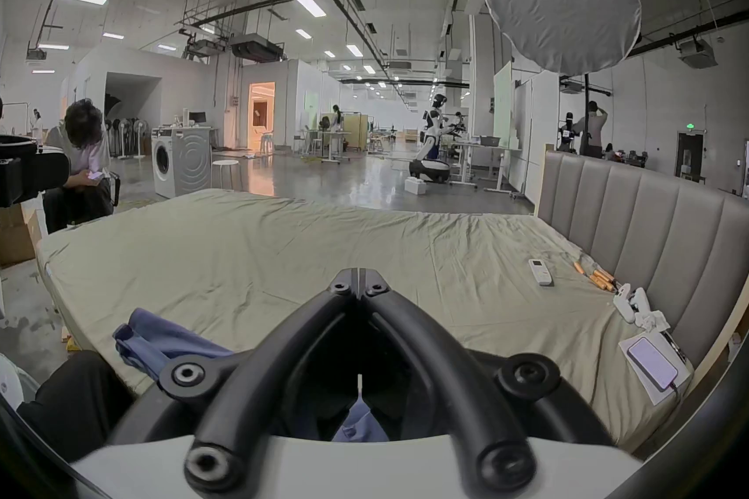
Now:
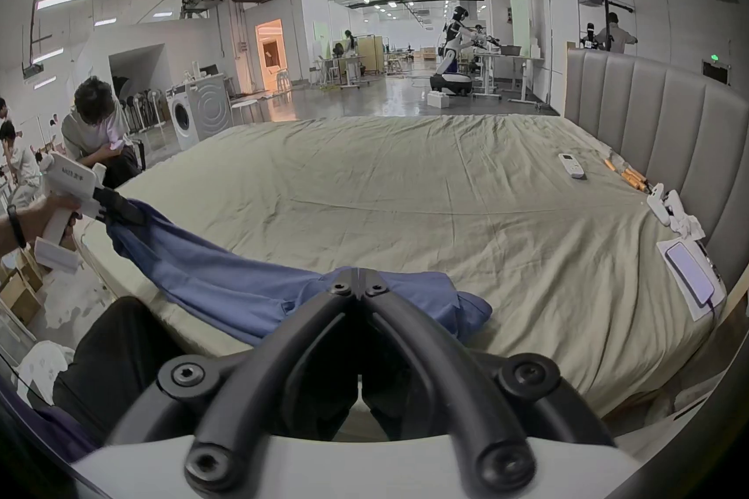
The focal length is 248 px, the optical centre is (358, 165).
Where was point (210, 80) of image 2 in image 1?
[197, 131]
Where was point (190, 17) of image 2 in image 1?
[191, 59]
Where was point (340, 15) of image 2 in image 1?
[331, 88]
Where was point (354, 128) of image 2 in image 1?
[331, 217]
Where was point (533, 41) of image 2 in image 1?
[512, 132]
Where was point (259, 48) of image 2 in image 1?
[249, 106]
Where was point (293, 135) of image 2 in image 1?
[270, 214]
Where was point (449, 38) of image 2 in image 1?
[429, 125]
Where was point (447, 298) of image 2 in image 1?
hidden
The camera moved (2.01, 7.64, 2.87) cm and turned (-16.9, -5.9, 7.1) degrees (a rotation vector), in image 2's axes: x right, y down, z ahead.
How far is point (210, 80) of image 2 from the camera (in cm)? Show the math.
In image 1: (197, 131)
Lens distortion: too large to triangulate
Depth: about 250.3 cm
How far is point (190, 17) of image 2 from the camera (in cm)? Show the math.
In image 1: (191, 59)
Lens distortion: too large to triangulate
Depth: about 588.2 cm
